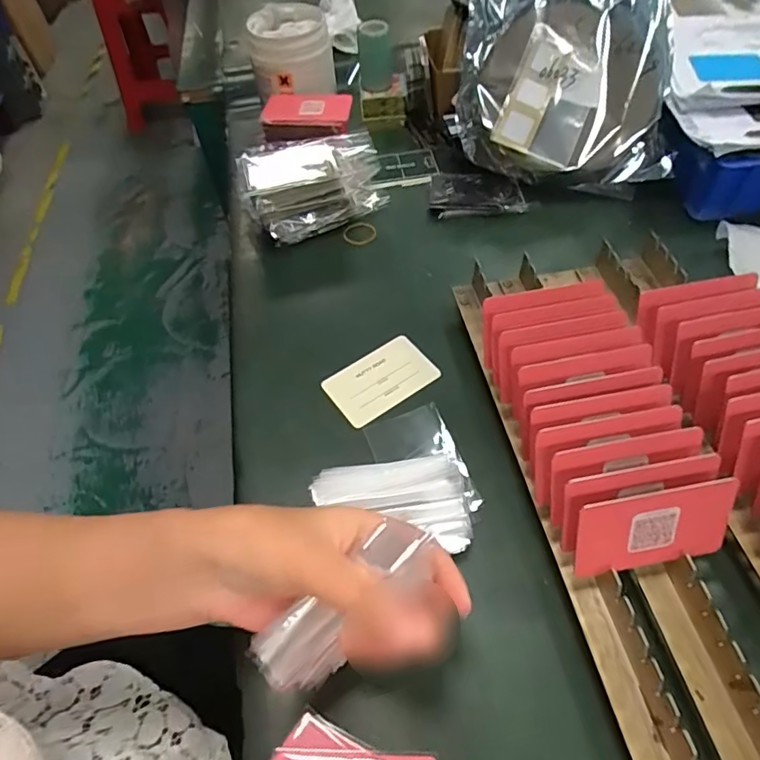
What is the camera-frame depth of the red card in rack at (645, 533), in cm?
27.6
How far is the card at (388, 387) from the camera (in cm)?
42.0
